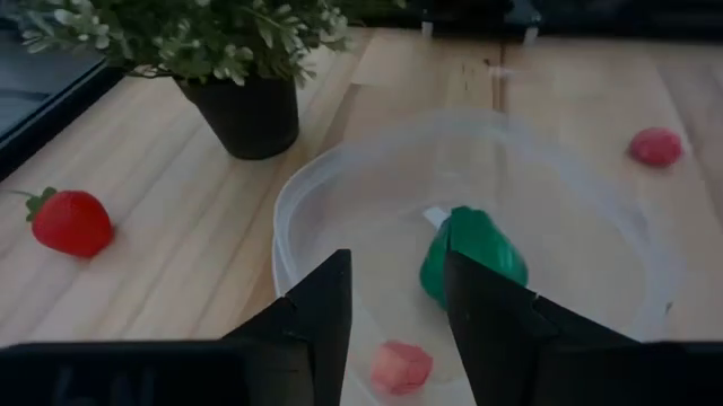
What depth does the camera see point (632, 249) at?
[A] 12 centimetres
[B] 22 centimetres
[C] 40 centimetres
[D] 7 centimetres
[B]

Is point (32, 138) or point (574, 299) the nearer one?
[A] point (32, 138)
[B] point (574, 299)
[B]

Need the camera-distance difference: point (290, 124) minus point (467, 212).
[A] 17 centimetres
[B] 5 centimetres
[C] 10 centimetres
[C]

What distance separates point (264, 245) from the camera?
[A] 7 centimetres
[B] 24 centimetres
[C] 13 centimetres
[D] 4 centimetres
[B]

